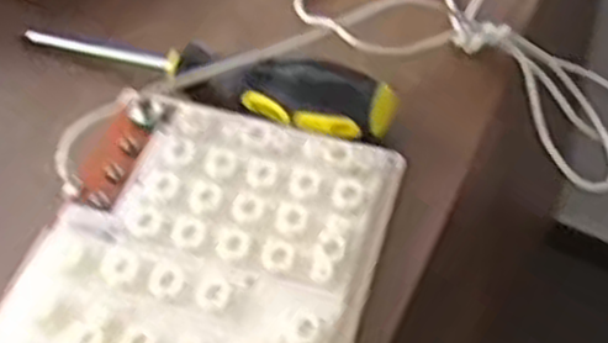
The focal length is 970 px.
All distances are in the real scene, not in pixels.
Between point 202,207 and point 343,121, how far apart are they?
0.08m

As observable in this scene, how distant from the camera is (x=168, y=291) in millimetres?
386

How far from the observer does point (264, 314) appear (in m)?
0.38

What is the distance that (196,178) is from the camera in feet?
1.37

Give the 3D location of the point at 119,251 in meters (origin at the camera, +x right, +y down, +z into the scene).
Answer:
(-0.073, 0.031, 0.395)

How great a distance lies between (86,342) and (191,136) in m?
0.11

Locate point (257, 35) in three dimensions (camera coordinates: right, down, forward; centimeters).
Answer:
(-2.5, -7.2, 51.1)

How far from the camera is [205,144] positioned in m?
0.43

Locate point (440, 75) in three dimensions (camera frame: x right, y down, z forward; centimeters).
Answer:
(6.8, -4.7, 47.8)

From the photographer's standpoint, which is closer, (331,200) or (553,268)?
(331,200)

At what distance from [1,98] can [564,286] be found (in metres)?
0.91

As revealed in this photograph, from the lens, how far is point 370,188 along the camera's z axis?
421mm

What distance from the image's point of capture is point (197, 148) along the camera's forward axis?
431mm

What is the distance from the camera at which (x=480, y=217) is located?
4.103 feet

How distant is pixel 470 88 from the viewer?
47.8 centimetres

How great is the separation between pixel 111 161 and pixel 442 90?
16.1 cm

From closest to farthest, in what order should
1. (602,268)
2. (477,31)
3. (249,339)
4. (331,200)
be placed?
(249,339) < (331,200) < (477,31) < (602,268)

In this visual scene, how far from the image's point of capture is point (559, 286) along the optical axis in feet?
4.08

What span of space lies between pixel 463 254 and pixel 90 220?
890 millimetres

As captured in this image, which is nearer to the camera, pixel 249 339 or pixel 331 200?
pixel 249 339

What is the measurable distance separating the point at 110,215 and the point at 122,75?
0.12 metres

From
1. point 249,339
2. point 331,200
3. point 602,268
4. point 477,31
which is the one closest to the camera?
point 249,339

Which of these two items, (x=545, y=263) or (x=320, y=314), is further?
(x=545, y=263)
